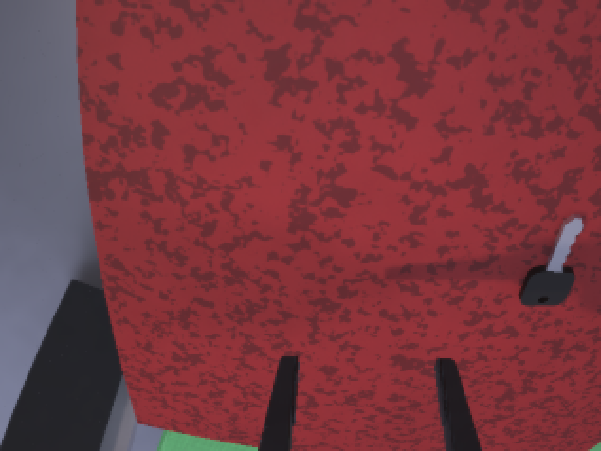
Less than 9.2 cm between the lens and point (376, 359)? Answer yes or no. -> no
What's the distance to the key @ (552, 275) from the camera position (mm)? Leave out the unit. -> 148
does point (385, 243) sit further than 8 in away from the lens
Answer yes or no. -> no
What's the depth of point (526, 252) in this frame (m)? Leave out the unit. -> 0.147
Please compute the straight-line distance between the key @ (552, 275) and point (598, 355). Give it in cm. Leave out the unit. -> 7.2
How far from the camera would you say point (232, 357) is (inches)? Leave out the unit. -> 8.0
